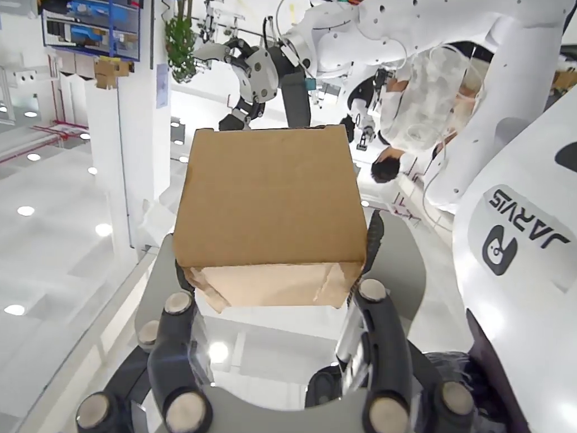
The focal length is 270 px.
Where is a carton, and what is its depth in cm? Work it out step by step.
Location: (270, 195)
Endpoints: (175, 222), (364, 217)
Apparent size = sqrt((364 - 175)^2 + (222 - 217)^2) = 189 px
Actual size ≈ 7.3 cm
Depth = focal length * actual size / apparent size = 270 * 7.3 / 189 = 10.4 cm
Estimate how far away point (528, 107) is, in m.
0.34
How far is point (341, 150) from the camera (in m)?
0.12
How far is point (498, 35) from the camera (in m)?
0.39
